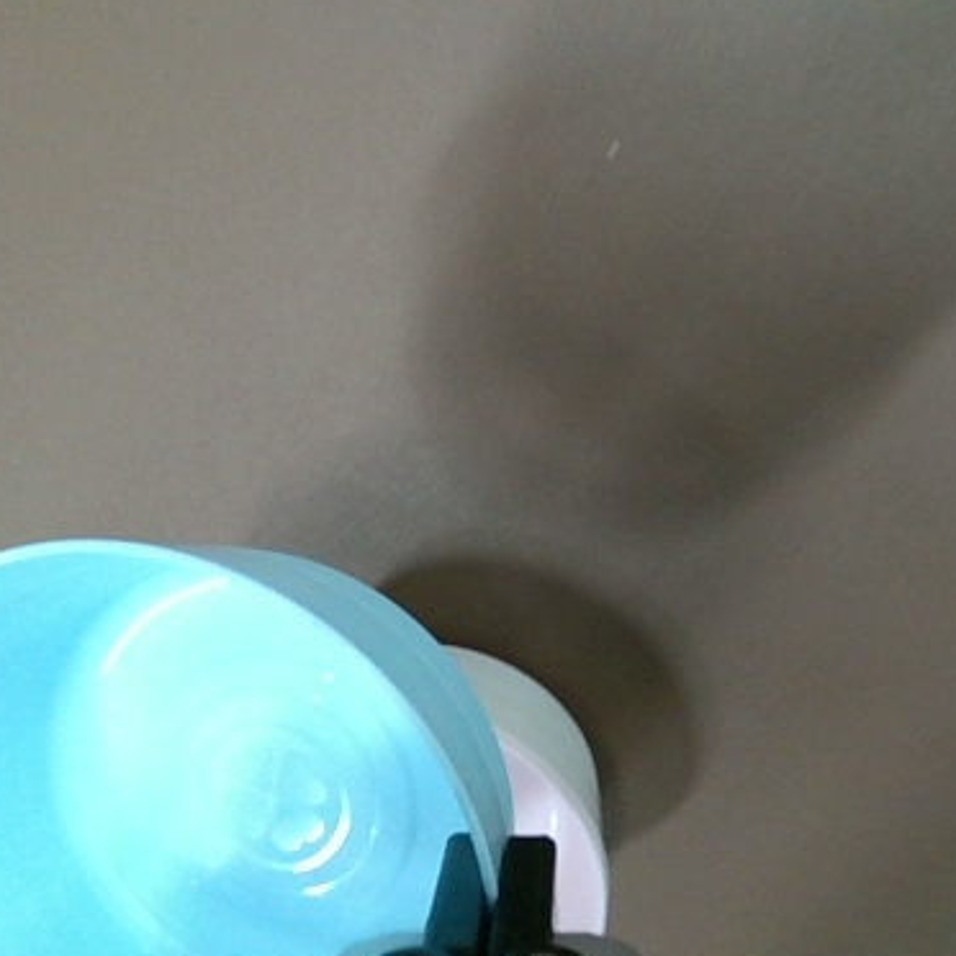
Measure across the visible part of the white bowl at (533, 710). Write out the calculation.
Real size ≈ 7.9 cm
Edges: (501, 662), (608, 918)
Size in pixels = √((608 − 501)² + (918 − 662)²) = 277 px
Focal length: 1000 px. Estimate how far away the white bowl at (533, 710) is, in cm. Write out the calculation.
Depth = focal length × real size ÷ size in pixels = 1000 × 7.9 ÷ 277 = 28.5 cm
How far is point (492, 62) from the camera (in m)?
0.236
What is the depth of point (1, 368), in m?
0.299
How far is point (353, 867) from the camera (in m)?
0.202
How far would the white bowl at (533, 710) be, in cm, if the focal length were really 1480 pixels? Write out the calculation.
Depth = focal length × real size ÷ size in pixels = 1480 × 7.9 ÷ 277 = 42.2 cm
